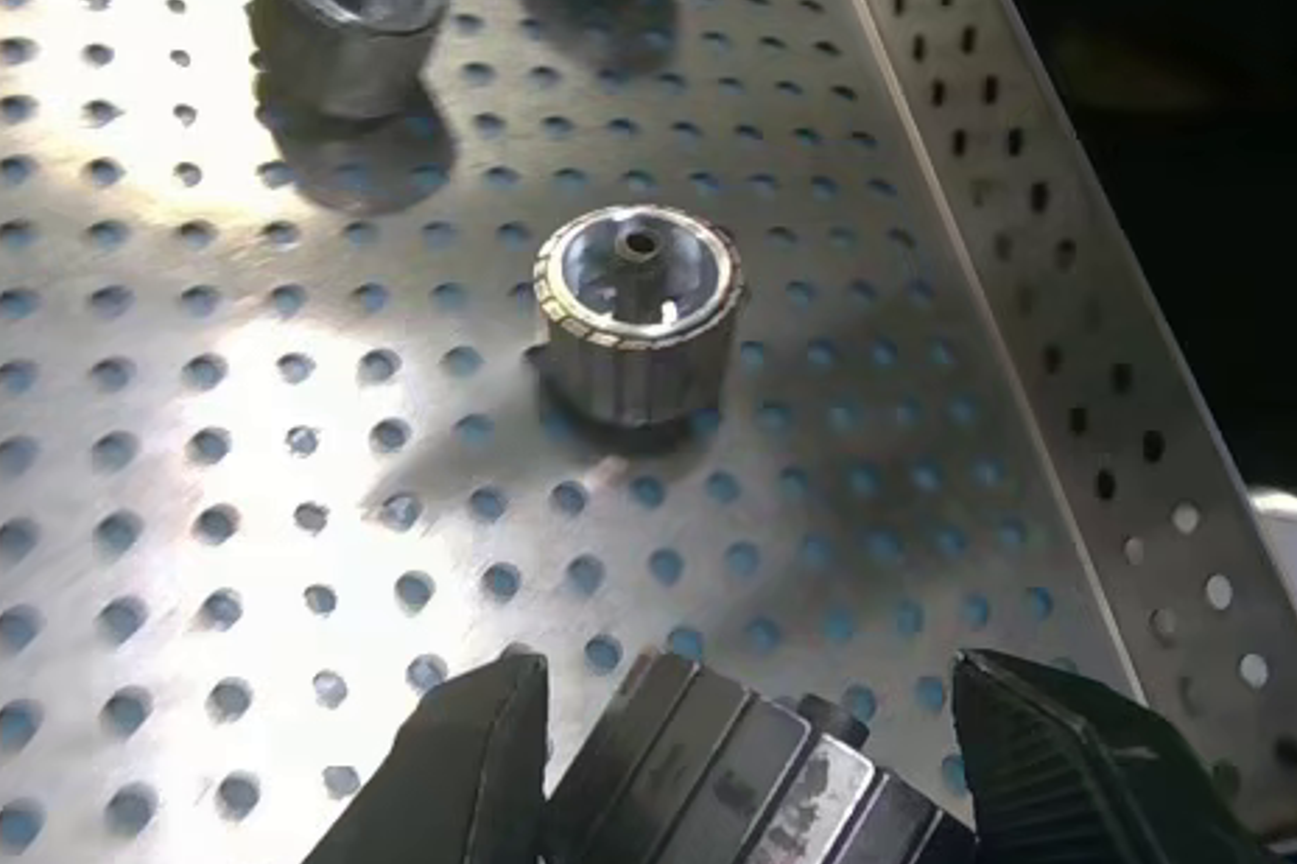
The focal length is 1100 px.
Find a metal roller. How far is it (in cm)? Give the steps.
Pixel: (638, 281)
Endpoints: (634, 208), (650, 423)
Apparent size = sqrt((650 - 634)**2 + (423 - 208)**2) = 216 px
Actual size ~ 4.0 cm
Distance from the camera = focal length * actual size / apparent size = 1100 * 4.0 / 216 = 20.4 cm
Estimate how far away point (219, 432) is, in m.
0.185
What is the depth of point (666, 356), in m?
0.192
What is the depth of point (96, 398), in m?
0.183
